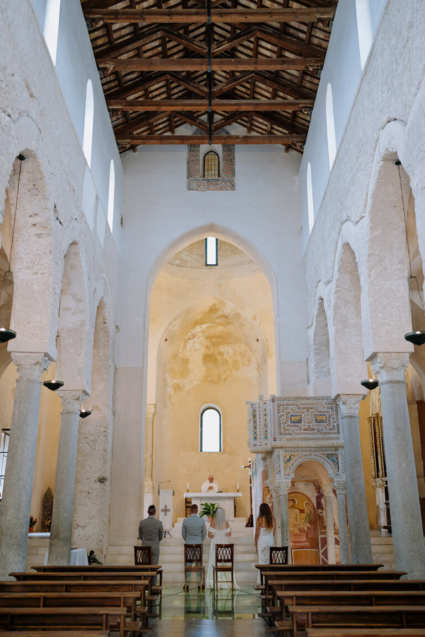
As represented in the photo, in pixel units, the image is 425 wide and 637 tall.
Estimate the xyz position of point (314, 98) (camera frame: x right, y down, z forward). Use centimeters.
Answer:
(266, -578, 1639)

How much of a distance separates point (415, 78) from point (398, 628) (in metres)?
6.31

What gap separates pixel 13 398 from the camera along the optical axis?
18984 mm

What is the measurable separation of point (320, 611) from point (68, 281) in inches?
354

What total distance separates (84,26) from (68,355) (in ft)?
22.8

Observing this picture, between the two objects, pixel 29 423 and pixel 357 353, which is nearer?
pixel 29 423

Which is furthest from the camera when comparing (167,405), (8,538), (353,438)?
(167,405)

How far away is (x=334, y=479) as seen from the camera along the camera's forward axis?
13508 millimetres

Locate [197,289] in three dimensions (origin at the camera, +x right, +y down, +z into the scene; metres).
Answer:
(-0.59, -1.12, 24.11)

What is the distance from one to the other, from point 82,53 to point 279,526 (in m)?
10.9

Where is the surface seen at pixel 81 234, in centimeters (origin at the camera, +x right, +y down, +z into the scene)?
(-267, -170, 1271)

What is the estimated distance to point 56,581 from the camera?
734cm

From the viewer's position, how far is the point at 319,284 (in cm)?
1536

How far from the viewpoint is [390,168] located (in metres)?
9.68

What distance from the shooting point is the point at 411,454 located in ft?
30.7

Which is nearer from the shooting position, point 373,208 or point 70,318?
point 373,208

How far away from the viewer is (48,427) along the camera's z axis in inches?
754

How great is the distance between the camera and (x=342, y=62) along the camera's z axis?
1247cm

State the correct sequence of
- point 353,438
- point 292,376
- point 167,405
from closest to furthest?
1. point 353,438
2. point 292,376
3. point 167,405

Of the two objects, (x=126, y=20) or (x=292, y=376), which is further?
(x=292, y=376)

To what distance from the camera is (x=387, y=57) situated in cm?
907

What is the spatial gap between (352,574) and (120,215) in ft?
42.9

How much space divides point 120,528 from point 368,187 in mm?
10637
